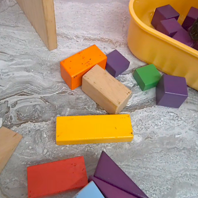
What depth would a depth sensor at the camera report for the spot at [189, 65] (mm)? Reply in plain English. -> Estimated at 259 mm.
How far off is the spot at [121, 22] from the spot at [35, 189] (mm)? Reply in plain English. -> It's about 288 mm.
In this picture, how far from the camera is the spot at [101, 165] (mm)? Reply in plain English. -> 197 mm or so.
